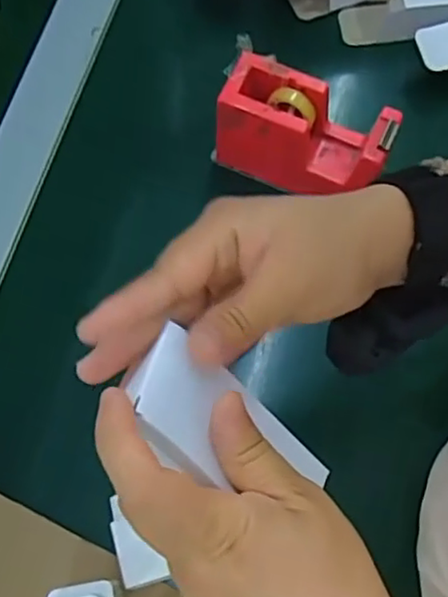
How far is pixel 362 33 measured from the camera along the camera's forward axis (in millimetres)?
586

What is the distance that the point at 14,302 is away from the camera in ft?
2.675

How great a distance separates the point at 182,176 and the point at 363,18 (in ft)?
0.892

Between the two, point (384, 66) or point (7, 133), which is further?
point (7, 133)

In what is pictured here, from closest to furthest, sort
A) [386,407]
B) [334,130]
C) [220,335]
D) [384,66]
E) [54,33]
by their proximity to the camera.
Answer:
[220,335]
[386,407]
[334,130]
[384,66]
[54,33]

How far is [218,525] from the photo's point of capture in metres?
0.207

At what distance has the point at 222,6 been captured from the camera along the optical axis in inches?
24.30

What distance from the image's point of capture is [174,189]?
789mm

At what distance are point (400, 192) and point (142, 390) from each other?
13.8 cm

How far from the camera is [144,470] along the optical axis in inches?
8.08

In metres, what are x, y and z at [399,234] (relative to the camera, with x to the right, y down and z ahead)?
(0.073, -0.026, 0.269)

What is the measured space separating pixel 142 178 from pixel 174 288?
55.4cm

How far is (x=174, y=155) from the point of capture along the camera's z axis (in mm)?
756

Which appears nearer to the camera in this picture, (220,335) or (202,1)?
(220,335)

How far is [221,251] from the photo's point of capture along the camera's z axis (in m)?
0.252

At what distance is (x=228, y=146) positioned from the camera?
51.9cm

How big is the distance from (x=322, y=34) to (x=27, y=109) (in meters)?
0.347

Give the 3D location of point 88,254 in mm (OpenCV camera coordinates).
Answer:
(-171, -53, 823)

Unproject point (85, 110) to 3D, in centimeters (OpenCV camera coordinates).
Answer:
(-14.7, -19.6, 71.1)

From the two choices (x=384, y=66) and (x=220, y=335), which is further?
(x=384, y=66)

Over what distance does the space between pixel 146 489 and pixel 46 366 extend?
66.2 cm

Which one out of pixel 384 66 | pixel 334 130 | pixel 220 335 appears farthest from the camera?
pixel 384 66

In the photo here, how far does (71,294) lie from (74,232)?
0.270 feet
